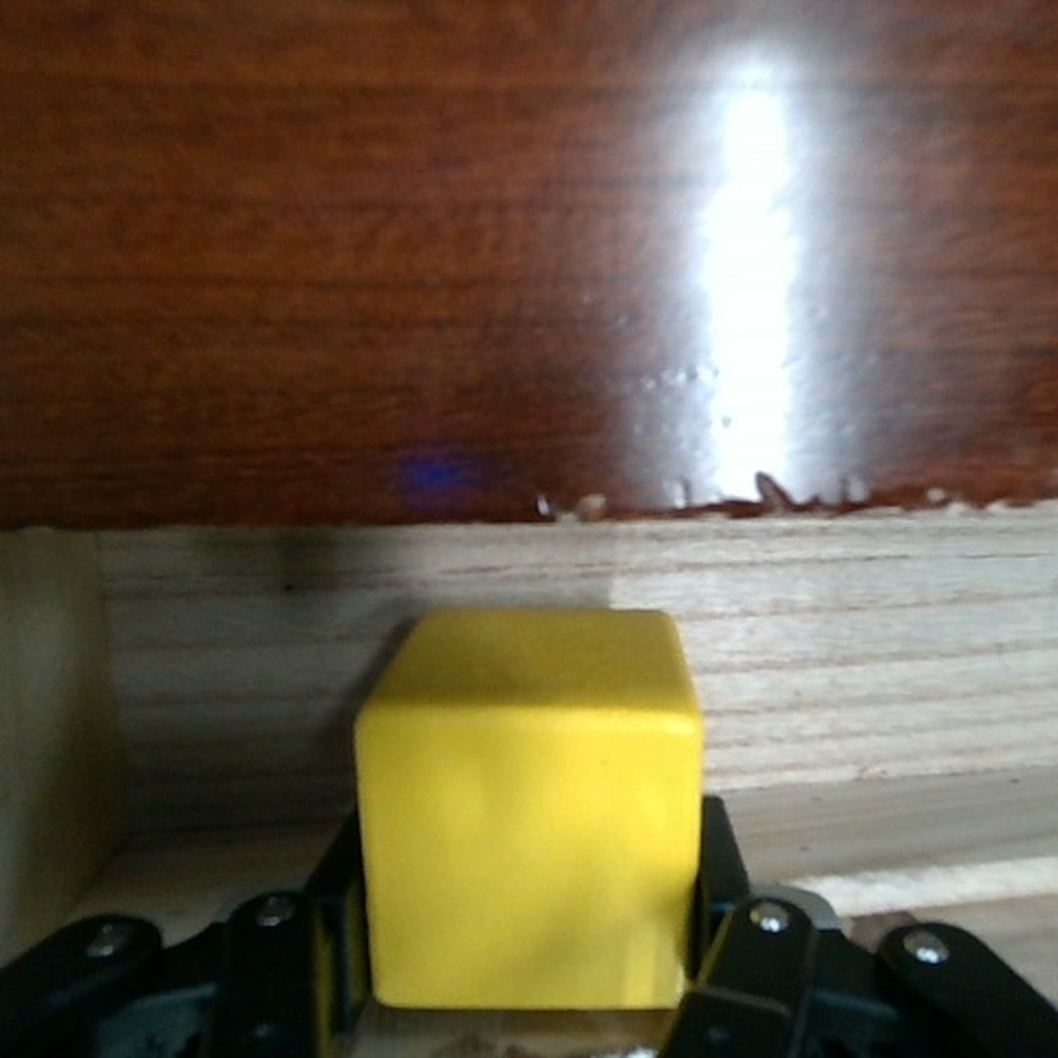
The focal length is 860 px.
width of the yellow block in scene (cm):
4.8
range to the yellow block (cm):
11.9
